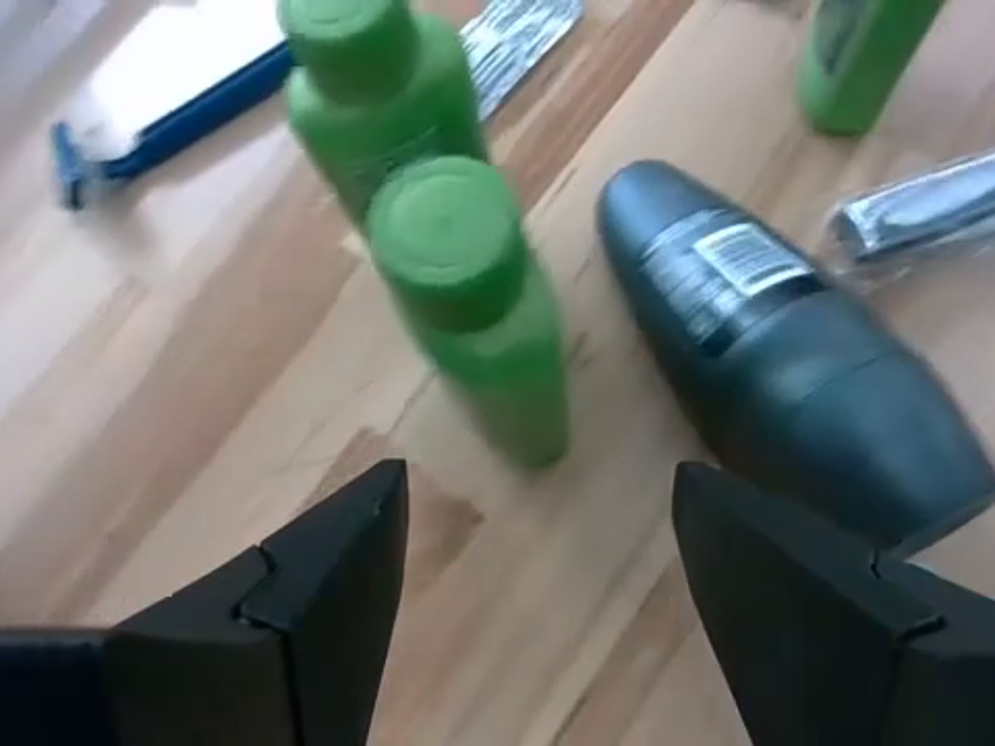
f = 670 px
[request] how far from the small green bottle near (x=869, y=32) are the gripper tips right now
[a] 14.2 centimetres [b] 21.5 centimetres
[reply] a
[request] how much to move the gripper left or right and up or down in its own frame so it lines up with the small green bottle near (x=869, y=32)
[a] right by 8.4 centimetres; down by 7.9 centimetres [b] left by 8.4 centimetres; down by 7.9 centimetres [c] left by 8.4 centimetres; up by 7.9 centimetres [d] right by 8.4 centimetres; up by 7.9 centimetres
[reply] d
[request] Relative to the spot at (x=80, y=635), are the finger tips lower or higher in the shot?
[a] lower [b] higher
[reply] b
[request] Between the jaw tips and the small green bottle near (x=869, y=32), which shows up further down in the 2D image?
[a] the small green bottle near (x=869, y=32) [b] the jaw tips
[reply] b
